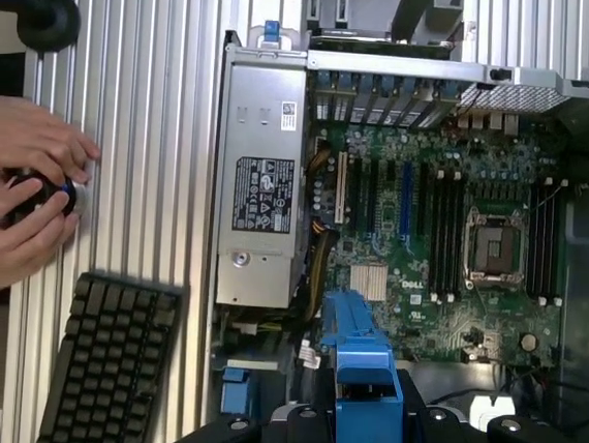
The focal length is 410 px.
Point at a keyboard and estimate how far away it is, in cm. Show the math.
Location: (98, 375)
Edge pixels: (55, 364), (158, 391)
Apparent size = √((158 - 55)² + (391 - 364)²) = 106 px
Real size ≈ 12.3 cm
Depth = focal length × real size / apparent size = 410 × 12.3 / 106 = 47.6 cm
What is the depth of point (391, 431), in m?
0.105
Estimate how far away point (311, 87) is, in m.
0.383
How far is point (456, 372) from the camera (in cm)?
51.2
